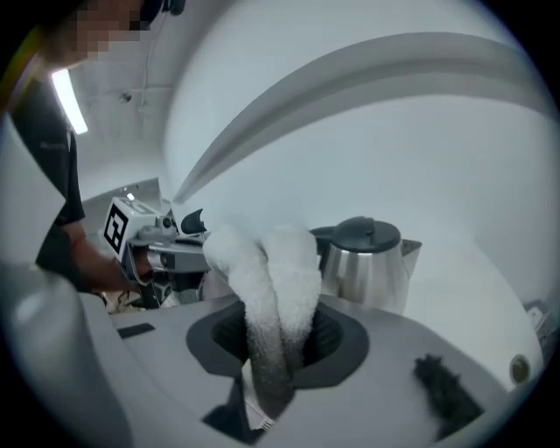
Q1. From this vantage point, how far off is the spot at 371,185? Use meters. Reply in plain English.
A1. 0.434 m, roughly.

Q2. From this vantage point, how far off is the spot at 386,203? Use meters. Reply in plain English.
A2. 0.420 m, roughly.

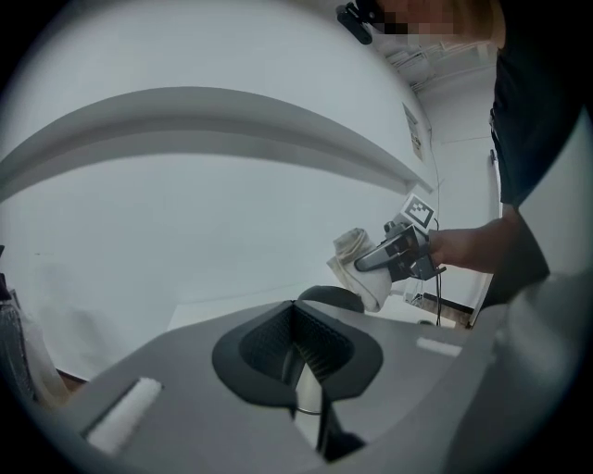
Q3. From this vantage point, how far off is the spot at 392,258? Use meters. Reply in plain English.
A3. 0.222 m, roughly.

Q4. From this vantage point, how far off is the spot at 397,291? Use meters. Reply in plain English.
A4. 1.158 m, roughly.

